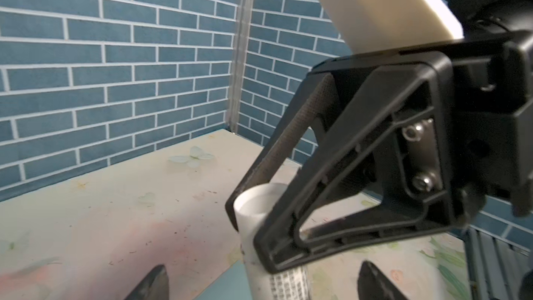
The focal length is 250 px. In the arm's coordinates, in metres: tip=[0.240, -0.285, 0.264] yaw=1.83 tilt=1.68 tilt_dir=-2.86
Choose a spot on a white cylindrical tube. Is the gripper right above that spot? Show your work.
White cylindrical tube: pixel (279, 292)
Spot straight below the gripper: (259, 274)
Gap right in the picture ~ 0.009 m
Gap up in the picture ~ 0.000 m
Picture right, in the arm's axes = (cos(yaw), sin(yaw)) = (cos(1.83), sin(1.83)) = (-0.256, 0.967)
Picture up, in the arm's axes = (-sin(yaw), cos(yaw)) = (-0.967, -0.256)
Move = gap right * picture right + gap up * picture up = 0.009 * (-0.256, 0.967) + 0.000 * (-0.967, -0.256) = (-0.002, 0.009) m
New position = tip + move = (0.240, -0.285) + (-0.002, 0.009) = (0.238, -0.276) m
Distance to move = sqrt((-0.002)**2 + 0.009**2) = 0.009 m
Lined up (within 0.02 m)? 0.009 < 0.02, so yes
